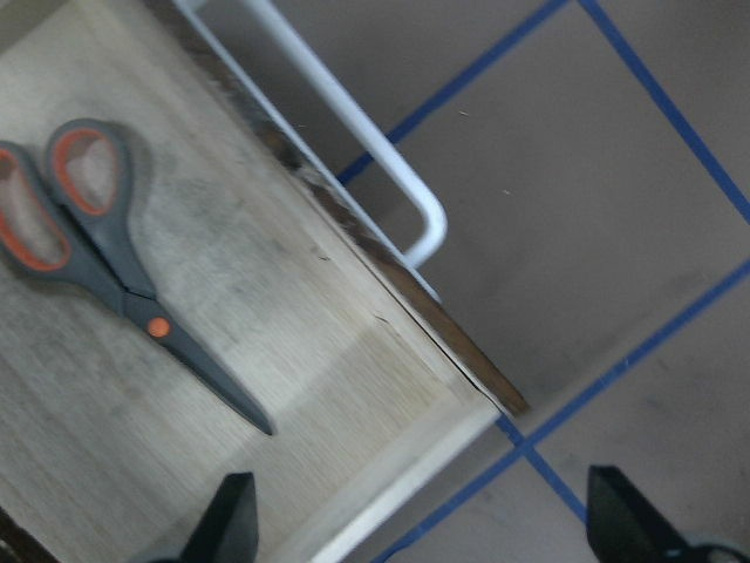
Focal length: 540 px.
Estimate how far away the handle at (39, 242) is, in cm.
27.4
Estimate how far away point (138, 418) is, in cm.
27.4
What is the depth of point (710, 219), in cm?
39.1
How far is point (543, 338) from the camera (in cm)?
39.9
